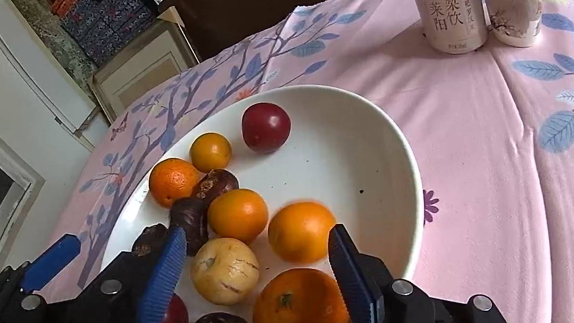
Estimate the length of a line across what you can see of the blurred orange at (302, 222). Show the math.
Real size ≈ 3.6 cm
Edges: (291, 262), (309, 200)
Size in the image = √((309 − 291)² + (262 − 200)²) = 65 px
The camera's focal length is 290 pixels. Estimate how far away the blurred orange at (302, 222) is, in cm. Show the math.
Depth = focal length × real size / size in the image = 290 × 3.6 / 65 = 16.1 cm
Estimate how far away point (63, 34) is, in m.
1.230
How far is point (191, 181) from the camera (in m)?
0.239
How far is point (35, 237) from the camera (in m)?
0.958
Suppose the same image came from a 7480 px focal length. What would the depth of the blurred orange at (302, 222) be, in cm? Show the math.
Depth = focal length × real size / size in the image = 7480 × 3.6 / 65 = 414.3 cm
